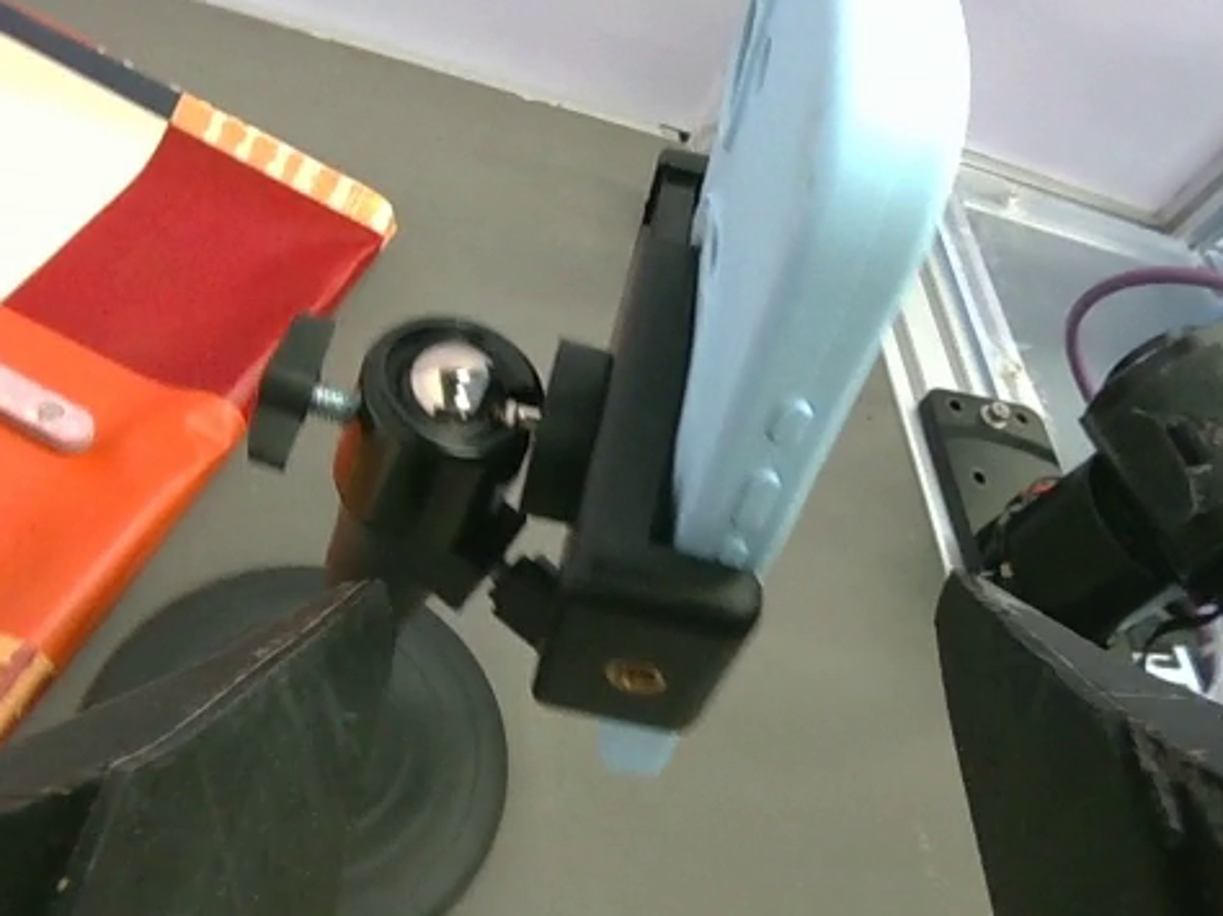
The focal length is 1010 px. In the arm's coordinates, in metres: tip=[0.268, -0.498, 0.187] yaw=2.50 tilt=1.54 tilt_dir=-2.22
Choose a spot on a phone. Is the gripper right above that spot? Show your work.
Phone: pixel (842, 112)
Going straight down, the gripper lands at: (453, 886)
Gap right in the image ~ -0.017 m (as if seen from straight overhead; perspective puts the point's pixel right of the landing spot)
Gap up in the image ~ -0.006 m (as if seen from straight overhead; perspective puts the point's pixel above the landing spot)
Image right, in the arm's axes = (cos(yaw), sin(yaw)) = (cos(2.50), sin(2.50)) = (-0.801, 0.598)
Image up, in the arm's axes = (-sin(yaw), cos(yaw)) = (-0.598, -0.801)
Move = gap right * image right + gap up * image up = -0.017 * (-0.801, 0.598) + (-0.006) * (-0.598, -0.801) = (0.017, -0.005) m
New position = tip + move = (0.268, -0.498) + (0.017, -0.005) = (0.285, -0.503) m
Length of the move = sqrt(0.017**2 + (-0.005)**2) = 0.018 m
Lined up (within 0.02 m)? 0.018 < 0.02, so yes
